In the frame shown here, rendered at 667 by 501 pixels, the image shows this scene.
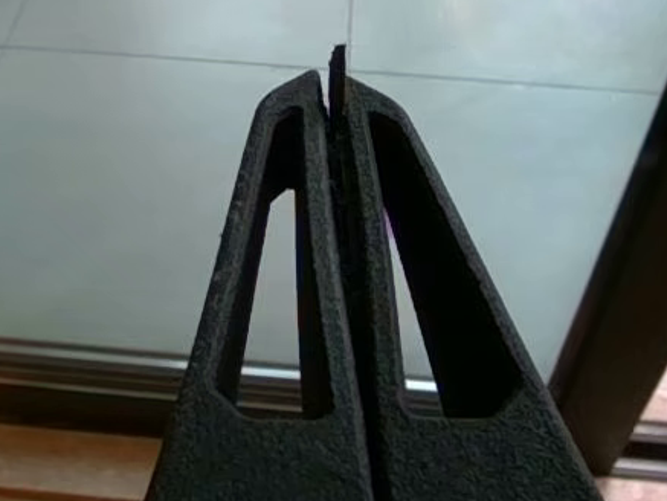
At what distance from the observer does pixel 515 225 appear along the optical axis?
0.94 m

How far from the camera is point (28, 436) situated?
1172mm

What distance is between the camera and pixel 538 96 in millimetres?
815

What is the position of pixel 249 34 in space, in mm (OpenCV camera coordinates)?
(-68, -173, 796)

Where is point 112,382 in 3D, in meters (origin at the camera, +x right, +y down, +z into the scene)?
(-0.253, 0.151, 1.136)

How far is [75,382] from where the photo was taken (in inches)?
44.70

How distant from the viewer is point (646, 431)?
127.0cm

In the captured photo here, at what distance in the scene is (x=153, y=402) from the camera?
1134 mm

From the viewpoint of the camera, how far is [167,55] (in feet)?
2.69

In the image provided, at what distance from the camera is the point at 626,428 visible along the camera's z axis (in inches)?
44.58

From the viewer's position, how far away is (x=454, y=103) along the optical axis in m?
0.83

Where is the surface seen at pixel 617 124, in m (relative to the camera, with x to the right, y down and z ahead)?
(0.230, -0.103, 0.835)
